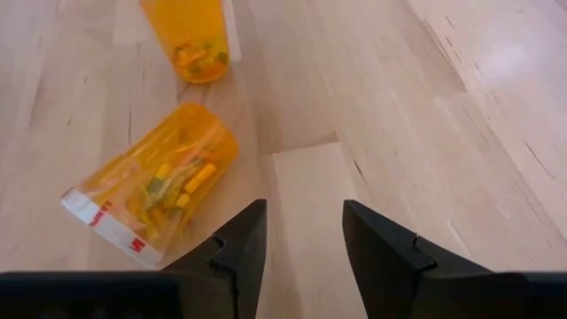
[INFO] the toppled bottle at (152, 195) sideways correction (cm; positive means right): -6.2
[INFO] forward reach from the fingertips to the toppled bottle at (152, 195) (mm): 6
